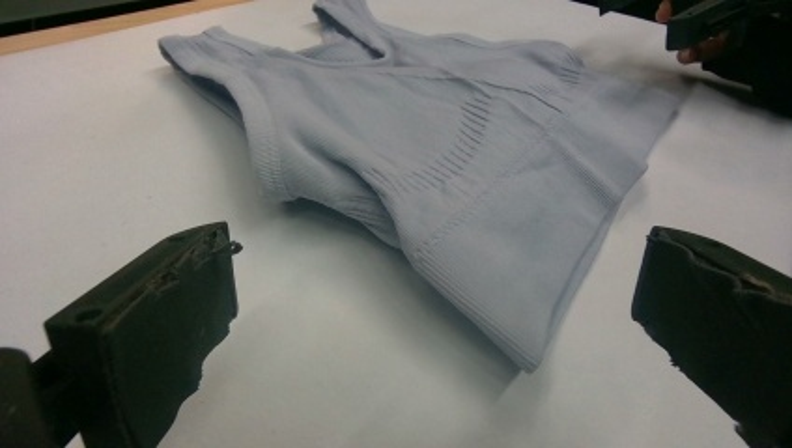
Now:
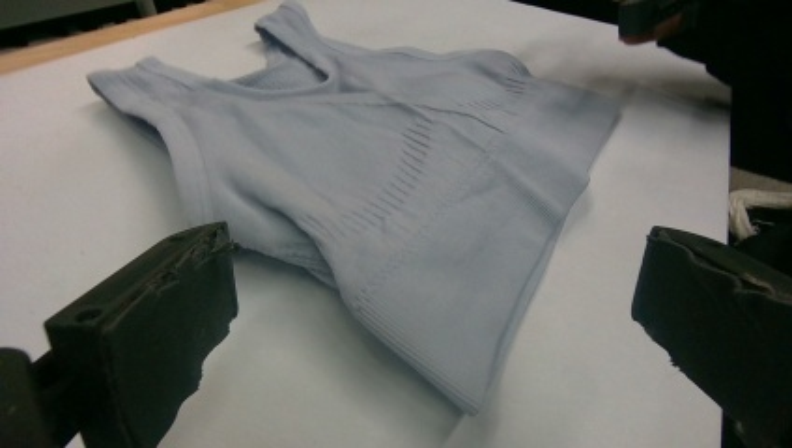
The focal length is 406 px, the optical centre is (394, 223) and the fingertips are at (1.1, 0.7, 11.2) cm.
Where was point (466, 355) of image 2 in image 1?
[522, 316]
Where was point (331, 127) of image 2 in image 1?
[391, 96]
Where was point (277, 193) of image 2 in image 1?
[342, 147]
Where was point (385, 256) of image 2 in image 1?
[446, 214]
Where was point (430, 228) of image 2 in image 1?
[489, 194]
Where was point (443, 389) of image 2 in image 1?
[499, 344]
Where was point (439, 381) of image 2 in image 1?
[496, 336]
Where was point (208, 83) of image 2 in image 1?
[271, 51]
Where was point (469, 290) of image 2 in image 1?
[527, 256]
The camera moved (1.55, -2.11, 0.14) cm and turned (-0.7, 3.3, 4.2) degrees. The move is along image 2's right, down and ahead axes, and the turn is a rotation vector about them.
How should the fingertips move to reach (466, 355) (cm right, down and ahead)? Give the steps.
In image 1: (522, 316)
Lens distortion: small
With the camera's turn undone = (522, 316) rotated by (0.7, -3.3, -4.2) degrees = (503, 301)
Shift in y = 301 - 355 = -54 px
Pixels from centre = 301 - 223 = 78 px
Depth = (focal length * move down - pixels from centre * move ahead) / shift = (406 * (-2.11) - 78 * 0.14) / (-54) = (-856.66 - 10.92) / (-54) = -867.58 / (-54) = 16.1 cm
Right of the camera = (x - centre x) * depth / focal length = (466 - 394) * 16.1 / 406 = 2.9 cm
Down from the camera = (y - centre y) * depth / focal length = (355 - 223) * 16.1 / 406 = 5.2 cm
Offset = (right, down, depth) - fingertips = (2.9, 5.2, 16.1) - (1.1, 0.7, 11.2) = (1.8, 4.5, 4.9) cm
Is that point where the fingertips would close? no
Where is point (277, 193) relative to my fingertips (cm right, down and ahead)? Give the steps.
In image 1: (342, 147)
Lens distortion: small
With the camera's turn undone = (342, 147) rotated by (0.7, -3.3, -4.2) degrees = (312, 146)
Shift in y = 146 - 193 = -47 px
Pixels from centre = 146 - 223 = -77 px
Depth = (focal length * move down - pixels from centre * move ahead) / shift = (406 * (-2.11) - (-77) * 0.14) / (-47) = (-856.66 - (-10.78)) / (-47) = -845.88 / (-47) = 18.0 cm
Right of the camera = (x - centre x) * depth / focal length = (277 - 394) * 18.0 / 406 = -5.2 cm
Down from the camera = (y - centre y) * depth / focal length = (193 - 223) * 18.0 / 406 = -1.3 cm
Offset = (right, down, depth) - fingertips = (-5.2, -1.3, 18.0) - (1.1, 0.7, 11.2) = (-6.3, -2.0, 6.8) cm
Is that point where the fingertips would close? no
